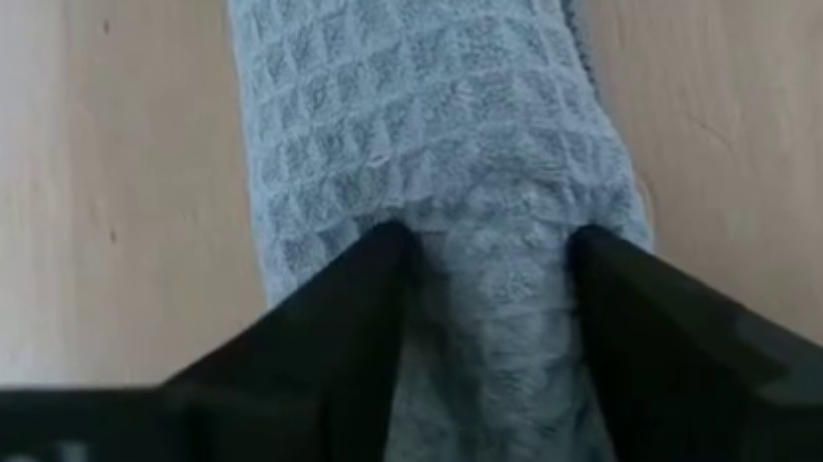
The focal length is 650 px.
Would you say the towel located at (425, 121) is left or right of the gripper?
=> Left
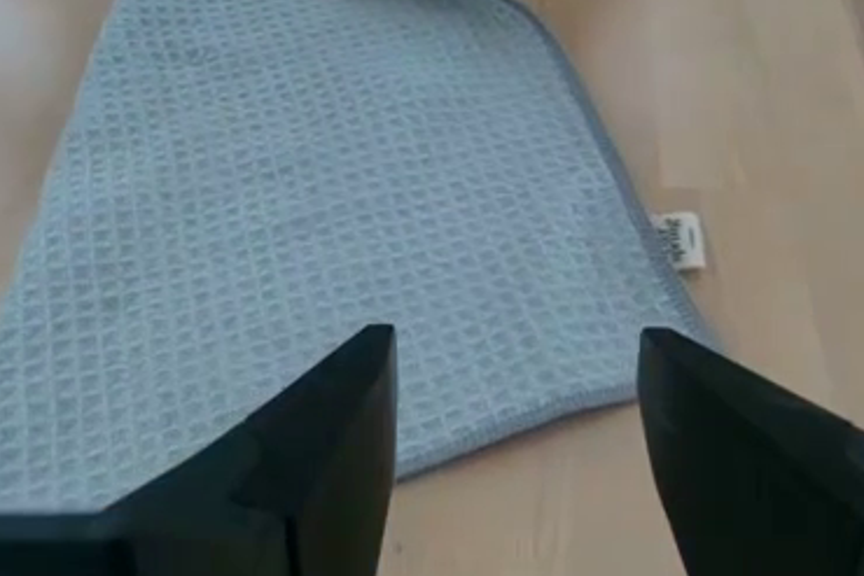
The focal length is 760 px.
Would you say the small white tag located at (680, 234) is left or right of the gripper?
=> Right
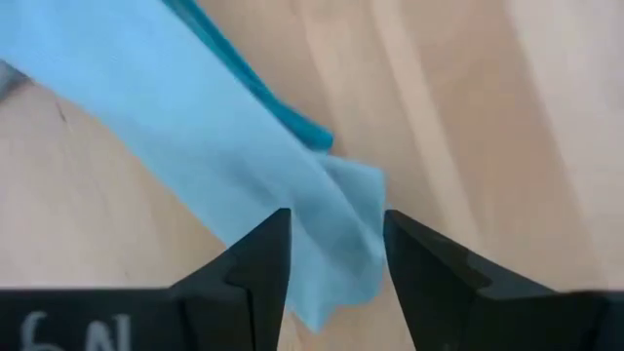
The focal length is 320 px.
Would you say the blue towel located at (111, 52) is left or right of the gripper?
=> Left
